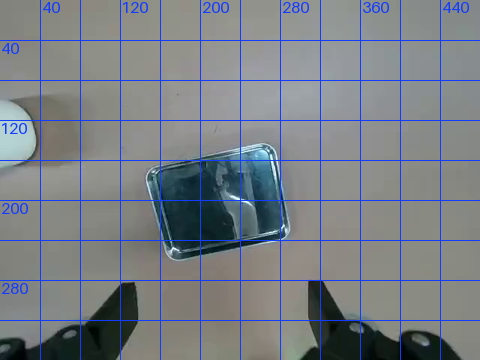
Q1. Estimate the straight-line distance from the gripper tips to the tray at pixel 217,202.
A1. The fingertips are 44.3 centimeters from the tray at pixel 217,202.

